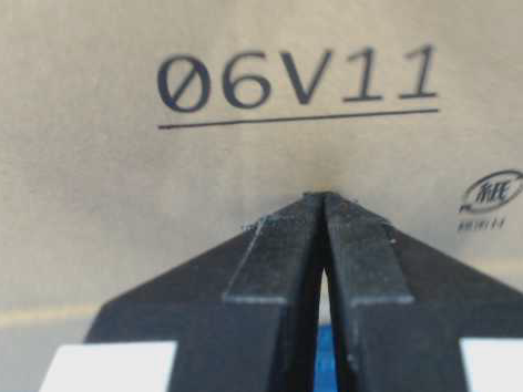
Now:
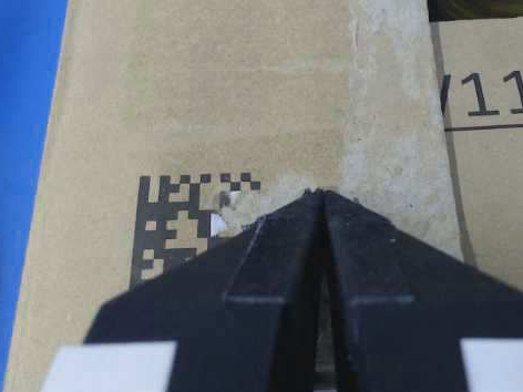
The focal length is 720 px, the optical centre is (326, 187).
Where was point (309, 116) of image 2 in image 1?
hidden
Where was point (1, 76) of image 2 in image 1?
out of view
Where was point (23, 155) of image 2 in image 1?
out of view
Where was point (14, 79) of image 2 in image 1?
out of view
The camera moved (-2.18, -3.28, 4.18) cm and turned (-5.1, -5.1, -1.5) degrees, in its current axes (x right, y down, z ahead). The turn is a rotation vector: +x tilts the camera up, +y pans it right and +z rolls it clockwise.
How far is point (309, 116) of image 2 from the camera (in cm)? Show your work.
Same point in image 1: hidden, so can't triangulate
Depth by eye ≈ 17.2 cm
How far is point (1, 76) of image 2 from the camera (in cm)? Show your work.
Same point in image 1: out of view, so can't triangulate
Depth by eye ≈ 33.6 cm
